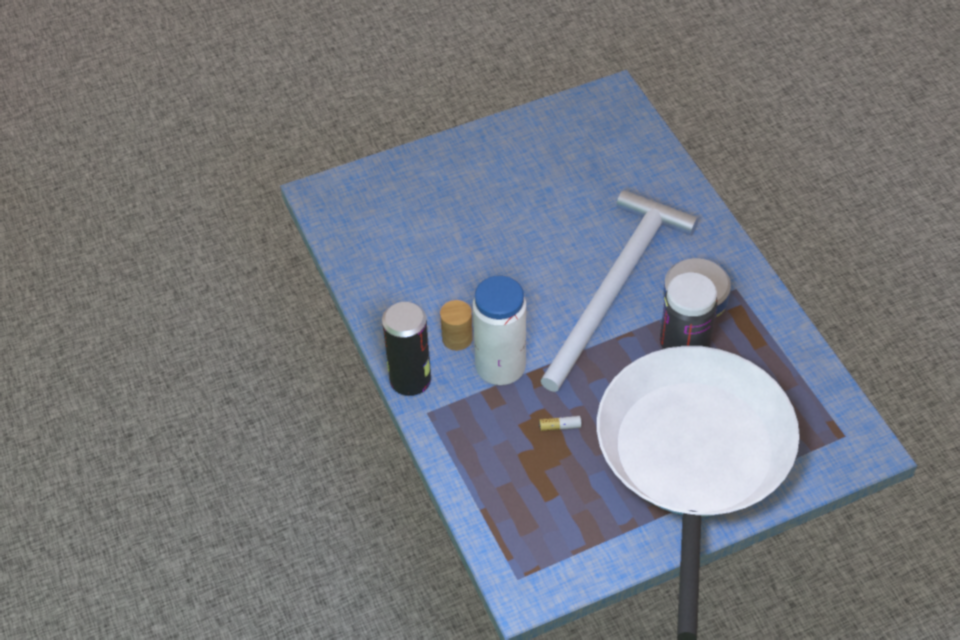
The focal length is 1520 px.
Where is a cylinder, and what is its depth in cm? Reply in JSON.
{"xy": [456, 325], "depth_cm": 190.3}
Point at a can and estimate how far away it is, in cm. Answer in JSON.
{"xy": [407, 348], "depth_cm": 181.8}
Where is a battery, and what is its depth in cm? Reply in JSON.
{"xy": [560, 423], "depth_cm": 185.8}
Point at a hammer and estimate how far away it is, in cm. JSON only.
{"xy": [616, 277], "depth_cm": 198.0}
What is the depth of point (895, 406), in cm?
277.8
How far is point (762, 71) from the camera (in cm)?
331.7
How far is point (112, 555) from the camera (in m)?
2.627
